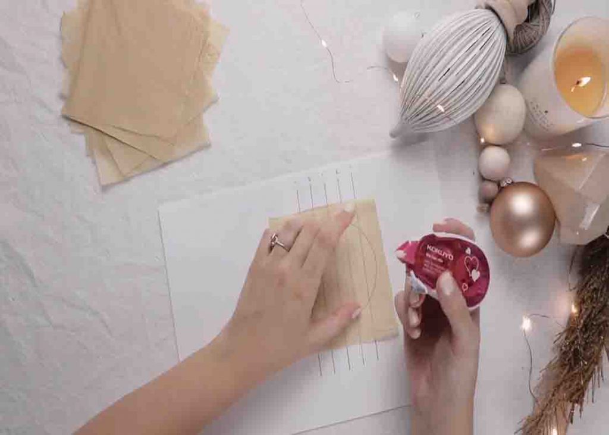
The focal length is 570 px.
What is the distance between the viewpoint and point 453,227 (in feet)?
1.71

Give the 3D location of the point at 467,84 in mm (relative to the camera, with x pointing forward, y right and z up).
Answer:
(515, 146, 119)

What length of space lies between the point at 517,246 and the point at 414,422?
0.65ft

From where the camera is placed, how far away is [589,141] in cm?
59

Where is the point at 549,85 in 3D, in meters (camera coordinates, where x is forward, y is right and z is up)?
(0.52, 0.22, 0.12)

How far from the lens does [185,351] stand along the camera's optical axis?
59cm

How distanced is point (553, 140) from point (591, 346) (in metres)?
0.21

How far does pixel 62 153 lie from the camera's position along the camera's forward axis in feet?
2.00

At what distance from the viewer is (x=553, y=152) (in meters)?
0.59

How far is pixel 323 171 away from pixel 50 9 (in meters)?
0.34

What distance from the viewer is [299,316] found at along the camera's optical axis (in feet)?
1.81

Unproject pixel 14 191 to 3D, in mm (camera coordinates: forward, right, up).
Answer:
(611, -309, 27)

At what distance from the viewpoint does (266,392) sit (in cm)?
58

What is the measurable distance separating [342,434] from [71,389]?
28 centimetres

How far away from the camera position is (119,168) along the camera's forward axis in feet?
1.97

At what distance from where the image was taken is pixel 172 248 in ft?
1.96

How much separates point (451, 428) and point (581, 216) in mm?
226

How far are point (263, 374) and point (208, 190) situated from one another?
0.20m
